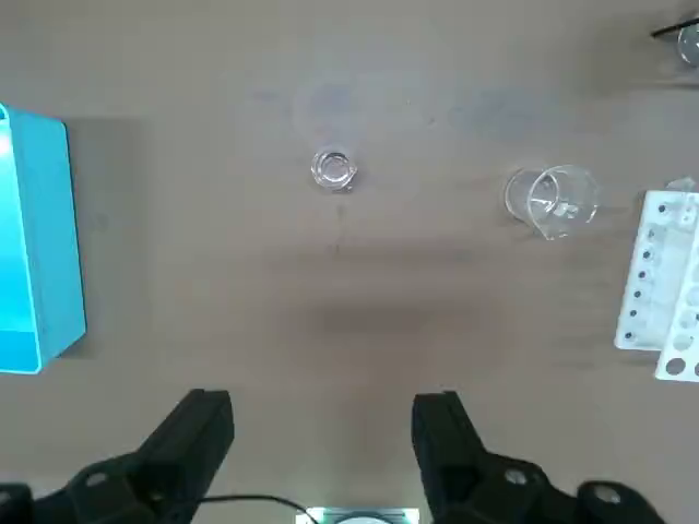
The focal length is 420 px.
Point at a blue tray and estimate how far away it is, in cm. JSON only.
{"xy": [40, 249], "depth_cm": 52.4}
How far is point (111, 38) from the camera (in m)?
0.525
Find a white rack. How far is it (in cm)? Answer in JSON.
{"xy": [660, 300], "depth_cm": 55.1}
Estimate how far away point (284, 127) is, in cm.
54.2
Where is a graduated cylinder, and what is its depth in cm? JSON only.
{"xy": [552, 201], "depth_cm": 55.1}
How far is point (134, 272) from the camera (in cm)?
59.7
